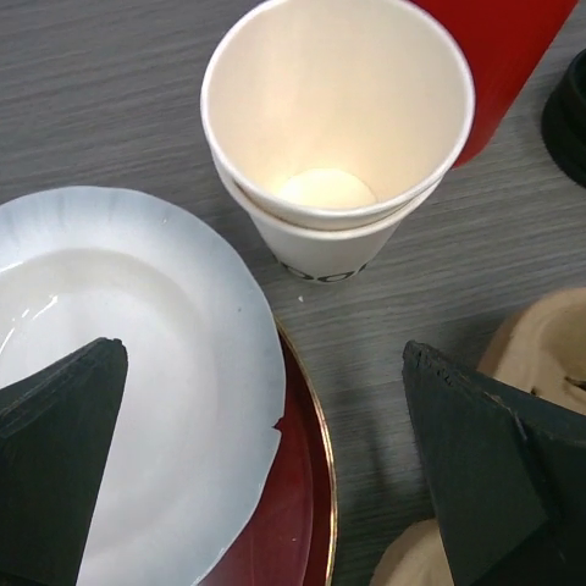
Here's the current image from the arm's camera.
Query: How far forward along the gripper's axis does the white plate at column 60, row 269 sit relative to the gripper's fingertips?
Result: 3.6 inches
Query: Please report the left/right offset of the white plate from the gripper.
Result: 4.3 inches to the left
